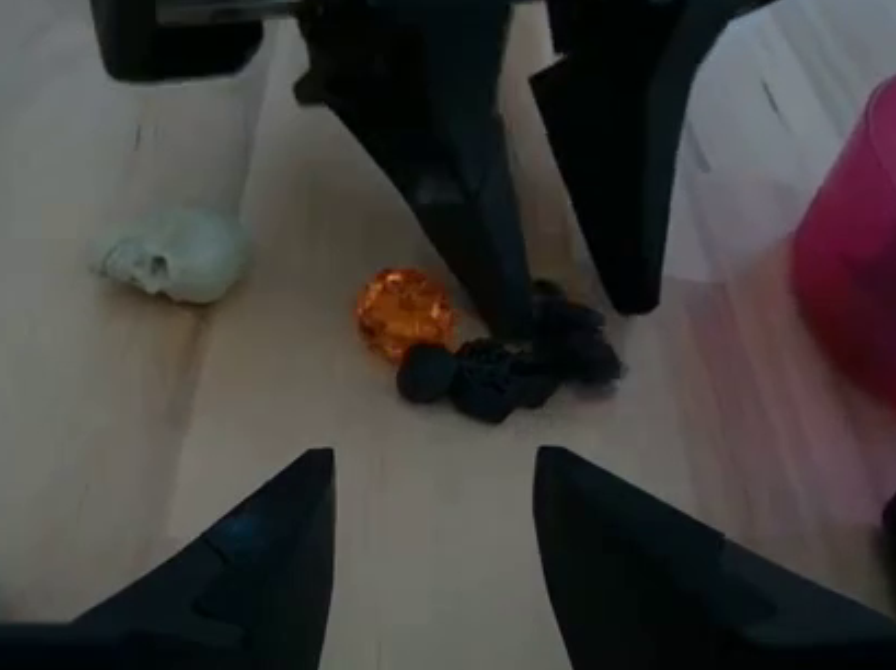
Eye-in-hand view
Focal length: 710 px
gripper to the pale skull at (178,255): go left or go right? left
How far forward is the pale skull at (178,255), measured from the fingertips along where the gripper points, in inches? 2.2 inches
